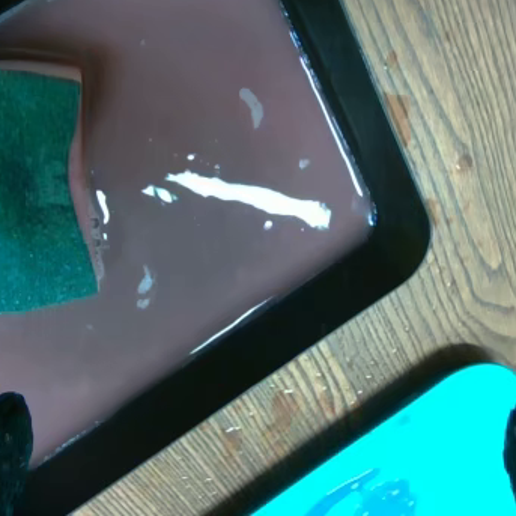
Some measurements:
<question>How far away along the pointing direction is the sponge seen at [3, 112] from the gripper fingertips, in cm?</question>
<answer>The along-axis distance from the fingertips to the sponge works out to 9.9 centimetres.</answer>
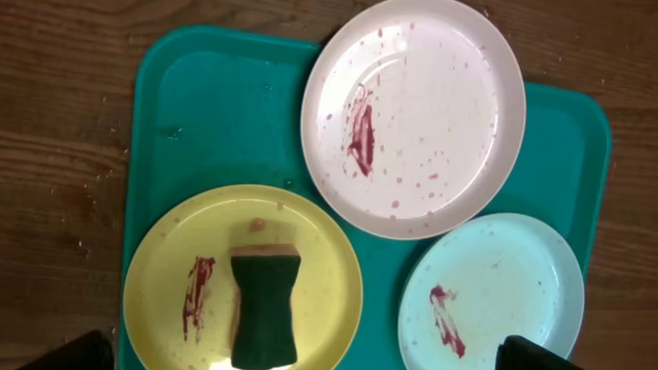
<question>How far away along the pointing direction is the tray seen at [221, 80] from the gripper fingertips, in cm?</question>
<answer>The along-axis distance from the fingertips to the tray works out to 24.5 centimetres.</answer>
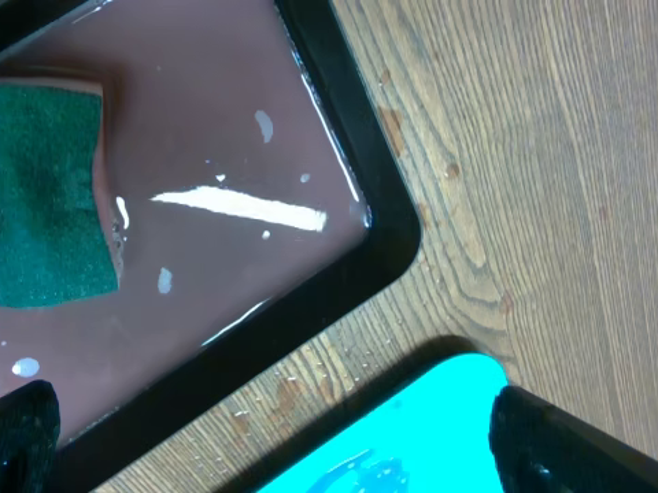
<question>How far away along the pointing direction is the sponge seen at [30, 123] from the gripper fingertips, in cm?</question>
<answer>The along-axis distance from the fingertips to the sponge works out to 10.0 centimetres.</answer>
